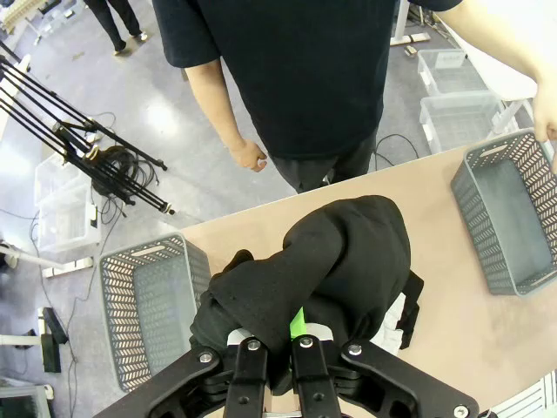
relative depth the spot at column 328, row 187 wrt the spot at column 487, row 244 (centimetres) = 17.4
the spot at column 53, row 12 depth value (centimetres) = 282.3
less depth (the spot at column 48, row 77 vs the spot at column 442, row 171) = spot at column 442, row 171
the spot at column 52, row 131 camera distance (centimetres) = 103.1
the spot at column 487, row 244 ↔ the spot at column 328, row 187 distance (centimetres) = 36.0
